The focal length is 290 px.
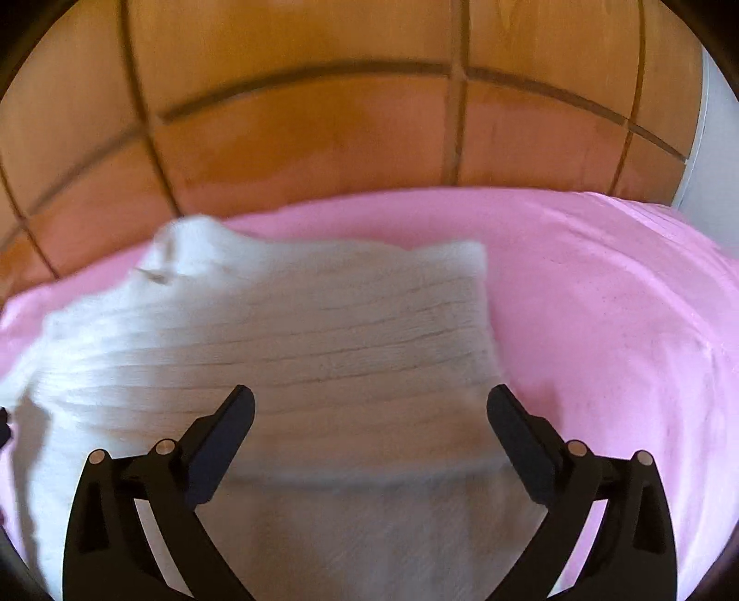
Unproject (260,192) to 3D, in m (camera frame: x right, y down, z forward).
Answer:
(-0.136, -0.147, 0.324)

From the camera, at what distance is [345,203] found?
32.7 cm

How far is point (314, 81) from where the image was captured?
232mm

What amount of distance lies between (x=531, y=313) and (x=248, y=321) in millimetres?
202

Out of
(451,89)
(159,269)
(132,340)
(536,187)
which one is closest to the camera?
(132,340)

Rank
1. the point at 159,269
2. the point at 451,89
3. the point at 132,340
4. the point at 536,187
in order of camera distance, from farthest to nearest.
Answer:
the point at 536,187 → the point at 451,89 → the point at 159,269 → the point at 132,340

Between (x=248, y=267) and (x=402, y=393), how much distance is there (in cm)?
15.3

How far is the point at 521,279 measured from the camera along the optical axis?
0.215 meters

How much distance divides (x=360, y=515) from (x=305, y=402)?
0.212 feet

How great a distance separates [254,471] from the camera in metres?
0.117

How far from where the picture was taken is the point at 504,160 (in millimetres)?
332

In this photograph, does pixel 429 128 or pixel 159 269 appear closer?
pixel 159 269

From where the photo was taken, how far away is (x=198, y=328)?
17.7 centimetres

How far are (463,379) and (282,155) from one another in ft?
1.010

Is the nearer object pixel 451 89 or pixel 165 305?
pixel 165 305

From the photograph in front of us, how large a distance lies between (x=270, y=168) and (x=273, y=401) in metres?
0.281

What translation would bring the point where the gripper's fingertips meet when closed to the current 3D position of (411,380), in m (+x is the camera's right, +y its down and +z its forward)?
(0.022, 0.001, 0.014)

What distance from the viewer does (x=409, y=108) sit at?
0.892ft

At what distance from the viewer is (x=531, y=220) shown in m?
0.286

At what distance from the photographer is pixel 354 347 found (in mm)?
161

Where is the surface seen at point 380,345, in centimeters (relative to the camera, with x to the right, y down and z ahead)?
(0.8, 2.1, 15.9)

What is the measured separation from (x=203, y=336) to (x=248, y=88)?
10.34 inches

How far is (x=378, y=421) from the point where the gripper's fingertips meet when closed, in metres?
0.019

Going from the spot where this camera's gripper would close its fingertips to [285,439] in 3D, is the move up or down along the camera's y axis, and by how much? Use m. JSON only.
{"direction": "down", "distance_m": 0.030}

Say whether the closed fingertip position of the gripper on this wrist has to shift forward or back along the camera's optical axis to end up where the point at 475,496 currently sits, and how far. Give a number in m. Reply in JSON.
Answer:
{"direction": "back", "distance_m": 0.026}

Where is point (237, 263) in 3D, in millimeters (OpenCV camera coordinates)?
(-106, -36, 214)
